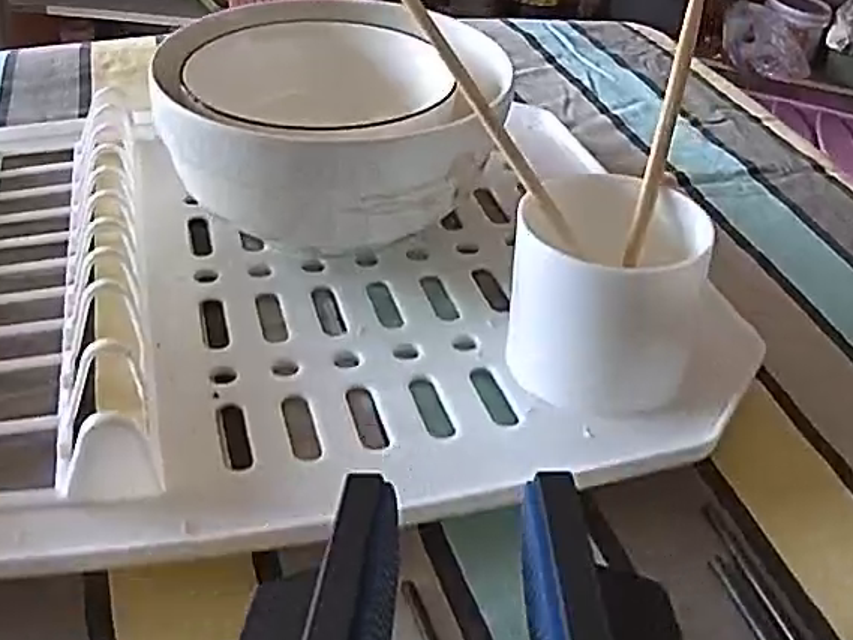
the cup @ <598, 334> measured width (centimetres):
6.4
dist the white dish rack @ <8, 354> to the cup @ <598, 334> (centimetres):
21.6
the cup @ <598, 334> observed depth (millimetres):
298
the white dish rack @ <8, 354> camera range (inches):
12.4
